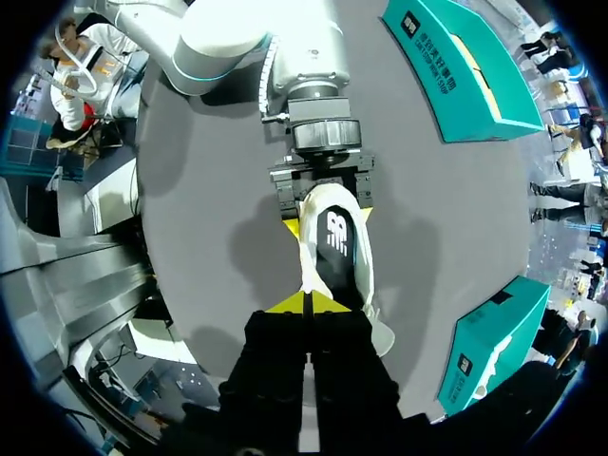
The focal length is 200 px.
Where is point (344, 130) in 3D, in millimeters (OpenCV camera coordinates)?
(31, -76, 161)

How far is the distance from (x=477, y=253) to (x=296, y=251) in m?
0.388

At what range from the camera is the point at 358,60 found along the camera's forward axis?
0.977ft

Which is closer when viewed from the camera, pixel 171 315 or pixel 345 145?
pixel 345 145

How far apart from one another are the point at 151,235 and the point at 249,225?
0.706 ft

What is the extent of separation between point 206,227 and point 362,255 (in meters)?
0.249

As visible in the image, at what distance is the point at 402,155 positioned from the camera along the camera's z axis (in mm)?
308

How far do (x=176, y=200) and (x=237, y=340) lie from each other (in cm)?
28.5

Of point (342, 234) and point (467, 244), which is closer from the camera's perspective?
point (342, 234)

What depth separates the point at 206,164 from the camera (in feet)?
0.994

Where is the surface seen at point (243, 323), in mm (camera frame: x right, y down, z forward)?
(-118, 191, 318)

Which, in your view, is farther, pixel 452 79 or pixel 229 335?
pixel 229 335

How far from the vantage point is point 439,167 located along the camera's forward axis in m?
0.310

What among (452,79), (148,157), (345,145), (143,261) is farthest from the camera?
(143,261)

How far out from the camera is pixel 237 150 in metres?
0.303

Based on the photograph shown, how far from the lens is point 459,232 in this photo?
0.317 metres

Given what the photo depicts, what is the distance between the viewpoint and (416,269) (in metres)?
0.319

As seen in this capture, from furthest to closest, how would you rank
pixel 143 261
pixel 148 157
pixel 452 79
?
1. pixel 143 261
2. pixel 148 157
3. pixel 452 79

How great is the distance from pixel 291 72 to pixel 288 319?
220 mm

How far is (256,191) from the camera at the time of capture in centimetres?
30.7

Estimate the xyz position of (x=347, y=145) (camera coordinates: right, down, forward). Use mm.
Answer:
(34, -64, 166)

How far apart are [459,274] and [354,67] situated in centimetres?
46.3

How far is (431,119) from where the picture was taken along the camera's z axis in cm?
30.5
